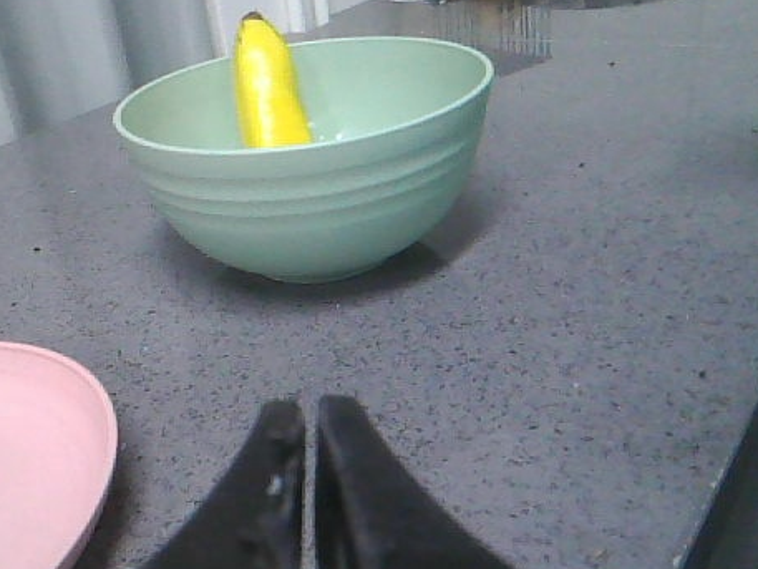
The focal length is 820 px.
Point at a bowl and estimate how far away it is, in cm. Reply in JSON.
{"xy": [314, 213], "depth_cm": 35.8}
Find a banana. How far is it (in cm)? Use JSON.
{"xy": [271, 110], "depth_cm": 46.6}
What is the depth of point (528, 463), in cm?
30.0
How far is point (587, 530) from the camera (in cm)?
27.0
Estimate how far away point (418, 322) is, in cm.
39.0
